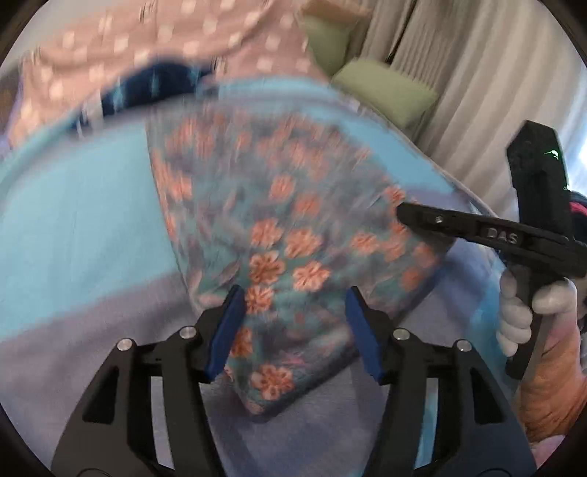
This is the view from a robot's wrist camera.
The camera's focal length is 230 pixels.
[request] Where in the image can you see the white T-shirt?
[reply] I can't find the white T-shirt in this picture.
[request] In the actual world, point [398, 124] is how far from point [441, 355]? Give it in m.
[reply] I'd say 1.004 meters.
[request] Does this frame include the small floral garment? Answer yes or no.
[reply] yes
[request] How far from the camera would you say point [134, 123] is? Give it in m.
[reply] Its depth is about 0.250 meters.
